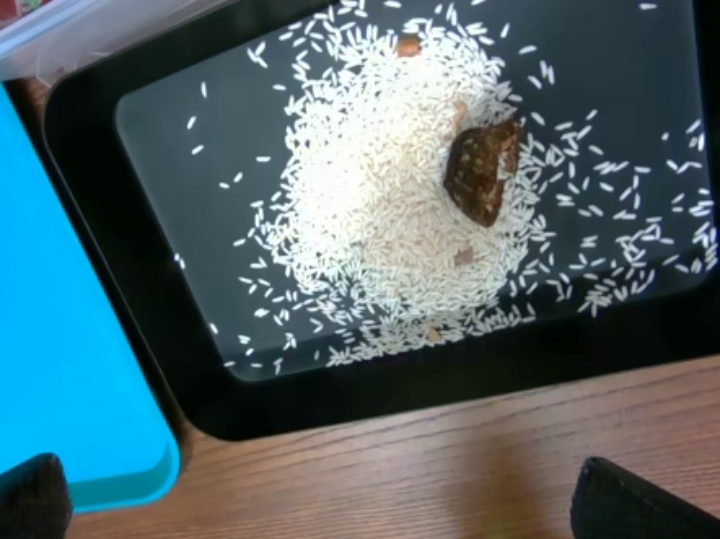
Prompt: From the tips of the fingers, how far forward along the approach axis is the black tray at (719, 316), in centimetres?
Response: 13.4 centimetres

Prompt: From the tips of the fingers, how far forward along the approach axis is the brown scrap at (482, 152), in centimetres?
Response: 14.2 centimetres

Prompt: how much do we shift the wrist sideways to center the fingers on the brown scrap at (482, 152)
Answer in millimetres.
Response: right by 65 millimetres

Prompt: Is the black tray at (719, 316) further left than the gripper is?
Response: no

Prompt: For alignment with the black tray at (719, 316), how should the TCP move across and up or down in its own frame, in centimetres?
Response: right by 17.6 centimetres / down by 3.5 centimetres

